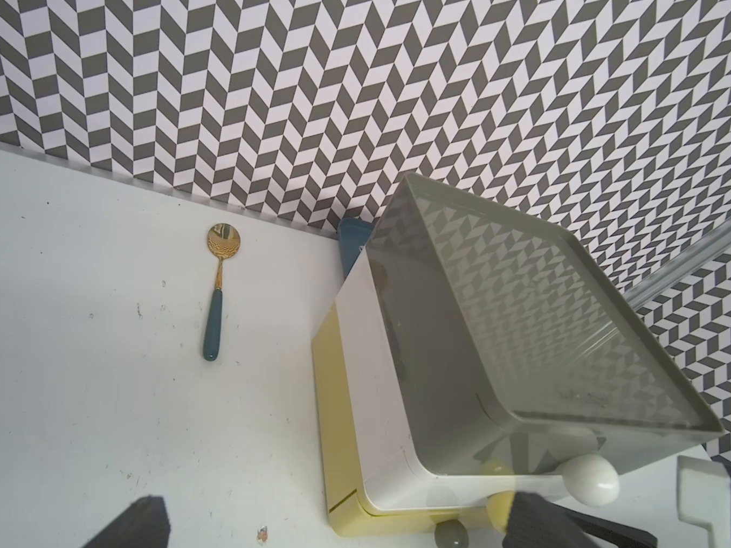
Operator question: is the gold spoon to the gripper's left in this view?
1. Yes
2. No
1

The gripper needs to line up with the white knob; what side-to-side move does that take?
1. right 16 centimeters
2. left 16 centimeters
1

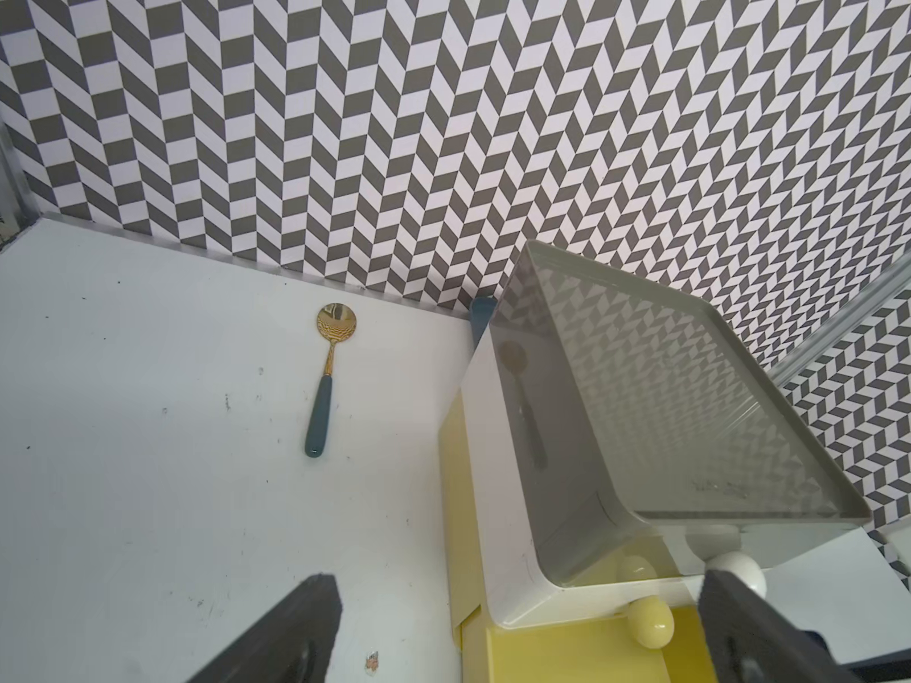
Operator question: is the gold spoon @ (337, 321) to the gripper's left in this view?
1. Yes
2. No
1

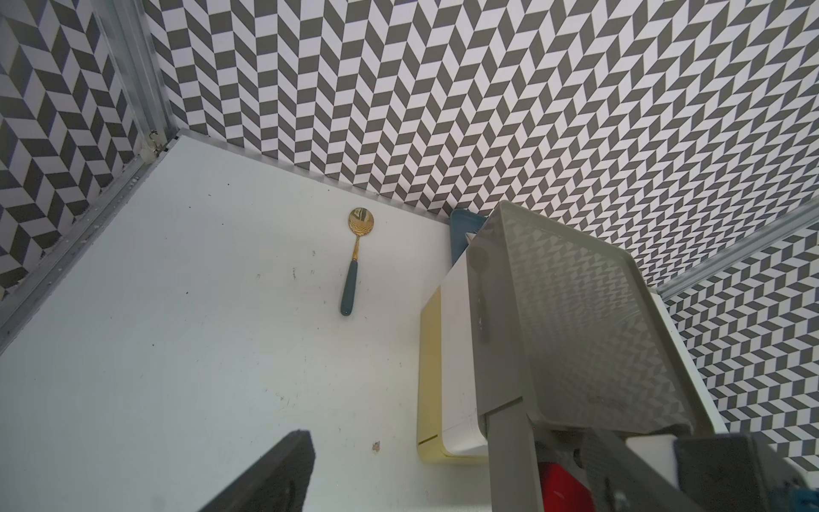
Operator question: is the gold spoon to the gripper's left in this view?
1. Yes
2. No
1

